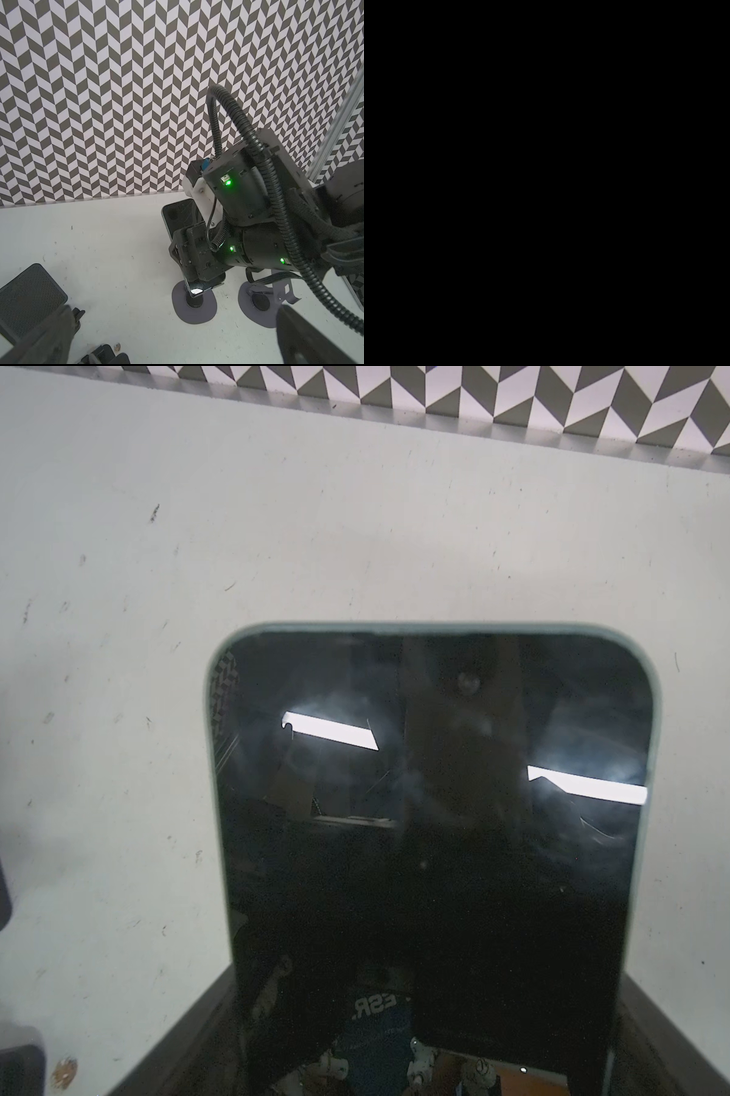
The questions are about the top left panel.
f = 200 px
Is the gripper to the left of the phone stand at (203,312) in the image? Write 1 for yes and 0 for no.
1

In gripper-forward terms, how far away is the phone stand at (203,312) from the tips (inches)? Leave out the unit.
7.2

